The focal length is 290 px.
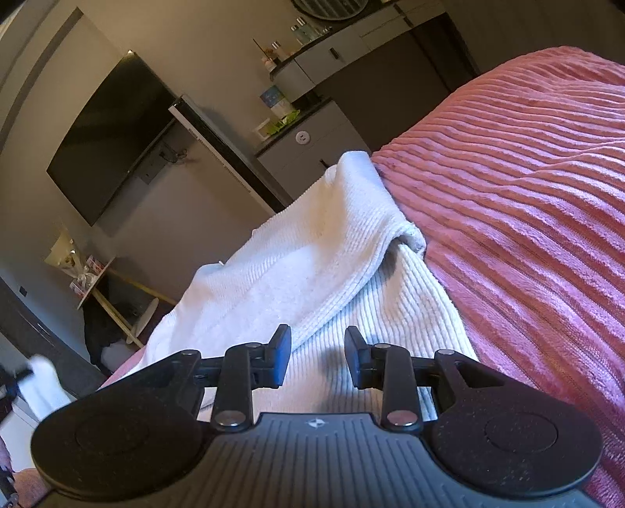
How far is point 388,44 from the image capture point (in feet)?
4.108

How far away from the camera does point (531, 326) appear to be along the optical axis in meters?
0.102

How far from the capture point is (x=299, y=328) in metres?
0.193

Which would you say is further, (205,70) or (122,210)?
(122,210)

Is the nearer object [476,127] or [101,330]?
[476,127]

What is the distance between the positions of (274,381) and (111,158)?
1839mm

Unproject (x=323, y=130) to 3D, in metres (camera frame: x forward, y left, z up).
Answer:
(1.105, -0.027, 0.544)

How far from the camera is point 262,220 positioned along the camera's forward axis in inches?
69.69

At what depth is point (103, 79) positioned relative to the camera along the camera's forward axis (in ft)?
3.552

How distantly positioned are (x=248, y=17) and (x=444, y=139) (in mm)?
1495

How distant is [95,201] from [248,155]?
106.5cm

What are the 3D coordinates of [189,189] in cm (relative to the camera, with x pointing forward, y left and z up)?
(160.2, 76.8, 44.9)

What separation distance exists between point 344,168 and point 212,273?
8.86 inches

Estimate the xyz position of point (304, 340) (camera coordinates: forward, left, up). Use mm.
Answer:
(191, 8, -52)

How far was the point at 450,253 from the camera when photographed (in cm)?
16.1

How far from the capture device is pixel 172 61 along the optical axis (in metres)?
1.139

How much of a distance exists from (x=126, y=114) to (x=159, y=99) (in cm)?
22.1

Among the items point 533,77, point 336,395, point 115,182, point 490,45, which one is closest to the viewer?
point 336,395

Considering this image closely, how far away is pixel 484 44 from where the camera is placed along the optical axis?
0.848 metres

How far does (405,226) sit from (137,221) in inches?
75.48

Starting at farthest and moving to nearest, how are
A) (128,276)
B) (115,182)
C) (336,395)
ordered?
(128,276)
(115,182)
(336,395)

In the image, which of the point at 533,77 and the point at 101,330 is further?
the point at 101,330

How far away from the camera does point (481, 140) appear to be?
0.682 feet
